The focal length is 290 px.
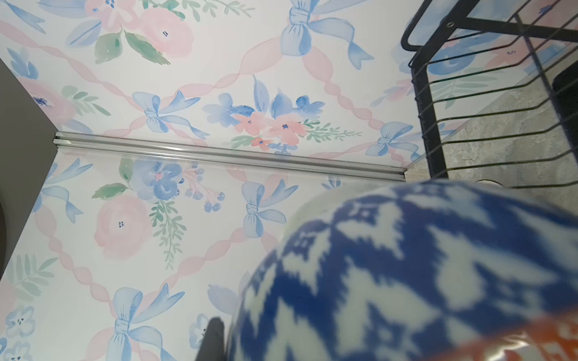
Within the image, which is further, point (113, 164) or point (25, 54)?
point (113, 164)

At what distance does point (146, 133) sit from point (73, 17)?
1.031 feet

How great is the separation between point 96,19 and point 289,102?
375mm

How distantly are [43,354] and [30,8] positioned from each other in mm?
605

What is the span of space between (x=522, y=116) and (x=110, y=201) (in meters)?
0.83

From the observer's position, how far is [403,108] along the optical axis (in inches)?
24.55

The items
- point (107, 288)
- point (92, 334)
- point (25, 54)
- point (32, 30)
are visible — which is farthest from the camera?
point (107, 288)

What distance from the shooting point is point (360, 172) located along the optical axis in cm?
83.0

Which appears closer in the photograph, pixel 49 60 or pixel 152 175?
pixel 49 60

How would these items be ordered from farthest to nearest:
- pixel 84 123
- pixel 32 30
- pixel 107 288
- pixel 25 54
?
pixel 84 123 > pixel 107 288 > pixel 25 54 > pixel 32 30

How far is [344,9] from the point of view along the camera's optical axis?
1.396ft

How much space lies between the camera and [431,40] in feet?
1.11

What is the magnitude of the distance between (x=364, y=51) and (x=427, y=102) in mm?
187

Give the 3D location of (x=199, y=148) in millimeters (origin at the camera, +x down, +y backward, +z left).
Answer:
(-81, -735, 247)

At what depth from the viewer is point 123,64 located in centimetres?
48.9

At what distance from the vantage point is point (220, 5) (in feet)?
1.33

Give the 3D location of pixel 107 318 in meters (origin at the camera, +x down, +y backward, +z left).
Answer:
(0.277, -0.552, 0.386)

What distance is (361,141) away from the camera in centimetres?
73.1

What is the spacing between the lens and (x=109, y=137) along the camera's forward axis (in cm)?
69.1

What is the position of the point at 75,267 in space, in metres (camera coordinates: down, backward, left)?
(0.187, -0.569, 0.483)

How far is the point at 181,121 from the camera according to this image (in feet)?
2.11

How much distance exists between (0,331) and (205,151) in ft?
1.86

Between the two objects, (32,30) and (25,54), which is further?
(25,54)
